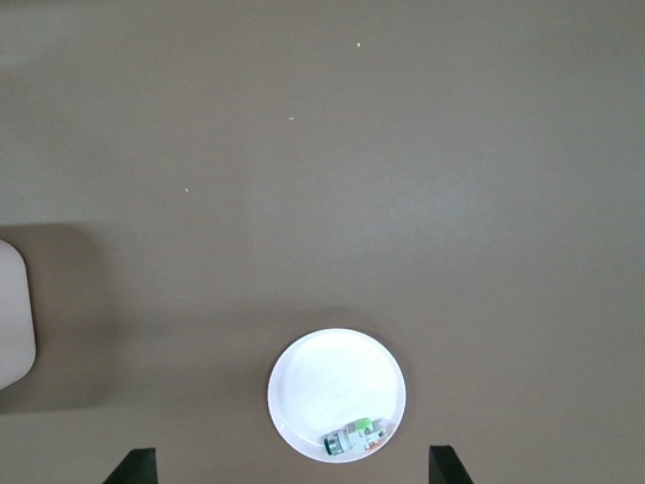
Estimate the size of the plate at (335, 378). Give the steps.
Physical size ≈ 18.3 cm
Edge pixels: (268, 395), (404, 395)
Size in the image = 404 - 268 = 136 px
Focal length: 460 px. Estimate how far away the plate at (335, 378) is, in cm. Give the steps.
Distance from the camera = focal length · physical size / size in the image = 460 · 18.3 / 136 = 61.9 cm
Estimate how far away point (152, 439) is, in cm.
64.1
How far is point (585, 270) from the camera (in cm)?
61.4
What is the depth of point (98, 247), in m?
0.620
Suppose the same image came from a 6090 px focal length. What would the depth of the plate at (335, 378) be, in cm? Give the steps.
Distance from the camera = focal length · physical size / size in the image = 6090 · 18.3 / 136 = 819.5 cm
